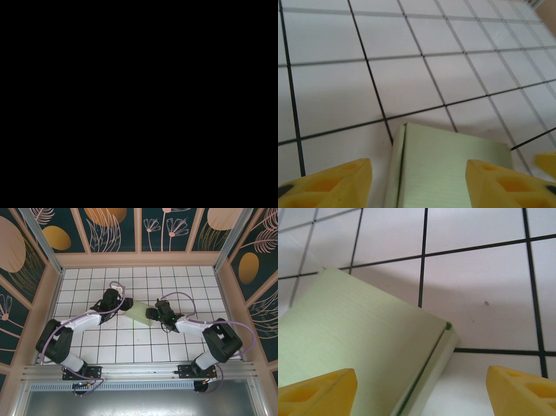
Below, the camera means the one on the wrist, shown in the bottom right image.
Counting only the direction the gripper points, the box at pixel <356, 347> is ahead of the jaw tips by 4 cm.
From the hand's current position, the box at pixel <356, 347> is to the left.
